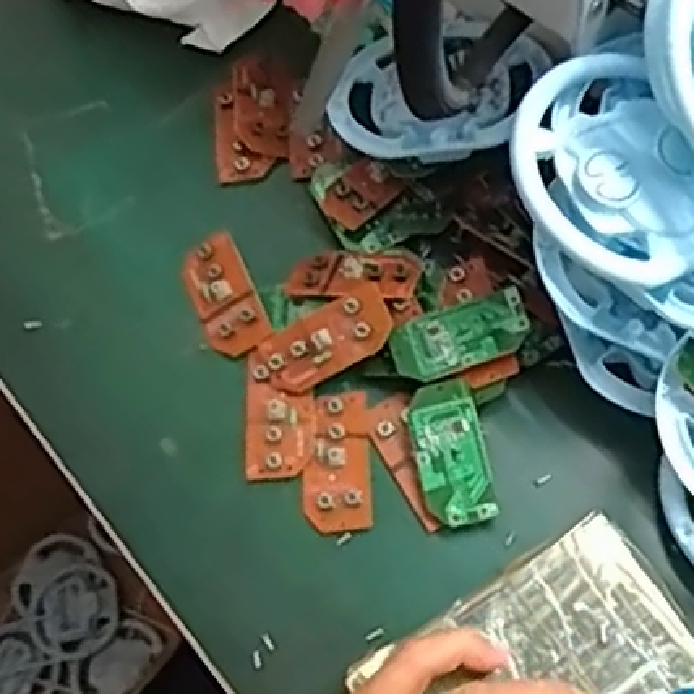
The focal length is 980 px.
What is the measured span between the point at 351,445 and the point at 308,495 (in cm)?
2.8

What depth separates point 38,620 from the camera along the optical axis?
1.129 meters

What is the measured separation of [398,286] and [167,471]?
0.421 feet

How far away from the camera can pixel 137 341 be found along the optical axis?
0.462 m

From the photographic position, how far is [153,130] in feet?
1.685

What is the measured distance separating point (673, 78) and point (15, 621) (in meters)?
1.031

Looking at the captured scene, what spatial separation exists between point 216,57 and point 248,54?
21 millimetres

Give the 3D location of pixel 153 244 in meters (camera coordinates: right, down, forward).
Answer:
(-0.092, -0.050, 0.486)

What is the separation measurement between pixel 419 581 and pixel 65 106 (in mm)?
314

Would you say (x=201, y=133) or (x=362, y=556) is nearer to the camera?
(x=362, y=556)

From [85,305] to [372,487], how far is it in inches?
6.50

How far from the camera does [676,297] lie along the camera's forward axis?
36.7cm

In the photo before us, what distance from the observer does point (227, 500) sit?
42.9 centimetres

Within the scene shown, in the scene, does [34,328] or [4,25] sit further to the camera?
[4,25]

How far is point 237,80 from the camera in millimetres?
508

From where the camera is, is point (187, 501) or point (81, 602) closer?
point (187, 501)

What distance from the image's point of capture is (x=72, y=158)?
51.2 centimetres

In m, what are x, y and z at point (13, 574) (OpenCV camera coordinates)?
(-0.377, 0.261, 1.178)

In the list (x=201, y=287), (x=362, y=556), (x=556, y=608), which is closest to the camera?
(x=556, y=608)

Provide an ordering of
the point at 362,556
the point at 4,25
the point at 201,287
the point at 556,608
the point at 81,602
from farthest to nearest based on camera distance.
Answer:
the point at 81,602 > the point at 4,25 > the point at 201,287 > the point at 362,556 > the point at 556,608

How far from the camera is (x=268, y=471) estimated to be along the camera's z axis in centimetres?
42.7

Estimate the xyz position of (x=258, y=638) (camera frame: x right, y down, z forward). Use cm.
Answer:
(-3.4, 11.7, 40.1)

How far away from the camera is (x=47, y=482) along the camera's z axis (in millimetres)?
1139
